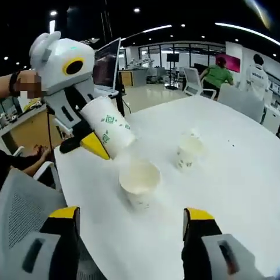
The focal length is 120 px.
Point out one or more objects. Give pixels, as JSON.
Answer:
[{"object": "upright cup", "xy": [139, 182]}, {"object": "bench", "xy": [247, 175]}]

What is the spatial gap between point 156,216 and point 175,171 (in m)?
0.147

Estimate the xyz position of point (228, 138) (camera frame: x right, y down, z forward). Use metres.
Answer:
(0.408, -0.016, 0.457)

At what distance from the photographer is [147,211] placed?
241mm

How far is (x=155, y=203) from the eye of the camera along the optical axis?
0.846ft

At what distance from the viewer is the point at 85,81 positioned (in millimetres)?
164

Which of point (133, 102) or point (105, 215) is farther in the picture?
point (133, 102)

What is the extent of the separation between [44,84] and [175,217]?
33.4 cm

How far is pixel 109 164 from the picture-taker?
0.367 m

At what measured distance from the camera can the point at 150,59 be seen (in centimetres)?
426.1

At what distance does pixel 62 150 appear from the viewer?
420 millimetres

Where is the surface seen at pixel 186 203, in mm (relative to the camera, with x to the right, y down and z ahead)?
(114, 149, 248)

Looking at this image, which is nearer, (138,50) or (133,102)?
(133,102)

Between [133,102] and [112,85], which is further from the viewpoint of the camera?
[133,102]

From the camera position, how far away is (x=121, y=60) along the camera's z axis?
4.725 metres

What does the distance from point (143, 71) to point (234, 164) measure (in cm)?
482.8

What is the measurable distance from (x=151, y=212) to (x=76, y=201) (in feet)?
0.628

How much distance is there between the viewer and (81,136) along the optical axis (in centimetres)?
15.3
